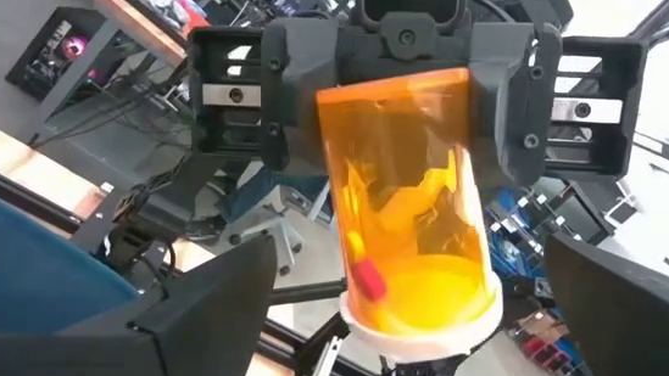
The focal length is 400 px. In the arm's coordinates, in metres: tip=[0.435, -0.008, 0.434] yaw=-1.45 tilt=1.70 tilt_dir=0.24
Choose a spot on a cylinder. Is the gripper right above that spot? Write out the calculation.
Cylinder: at (422, 295)
Going straight down, the gripper lands at: (416, 252)
Error right in the picture: about 0.005 m
Error up in the picture: about -0.011 m
Picture right, in the arm's axes = (cos(yaw), sin(yaw)) = (cos(-1.45), sin(-1.45)) = (0.121, -0.993)
Picture up, in the arm's axes = (-sin(yaw), cos(yaw)) = (0.993, 0.121)
Move = error right * picture right + error up * picture up = 0.005 * (0.121, -0.993) + (-0.011) * (0.993, 0.121) = (-0.010, -0.006) m
Target = tip + move = (0.435, -0.008) + (-0.010, -0.006) = (0.425, -0.014) m
Distance to move = sqrt((-0.010)^2 + (-0.006)^2) = 0.012 m
Lined up (within 0.02 m)? 0.012 < 0.02, so yes
